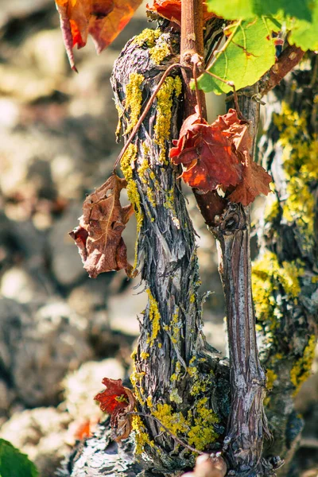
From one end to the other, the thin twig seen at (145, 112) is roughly 93 millimetres.
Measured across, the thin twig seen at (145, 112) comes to 3 millimetres.
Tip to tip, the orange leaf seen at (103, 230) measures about 82 millimetres.
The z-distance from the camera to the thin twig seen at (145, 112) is 610 millimetres.
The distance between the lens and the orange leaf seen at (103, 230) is 645 millimetres.
